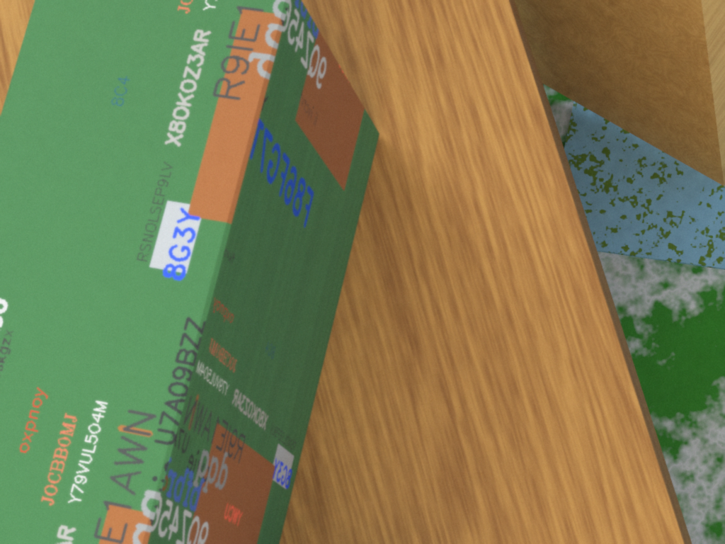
The camera is separated from pixel 559,269 by 470 millimeters.
The z-distance from the camera to pixel 647,262 is 807 millimeters.
The depth at pixel 719,491 is 772 millimeters.
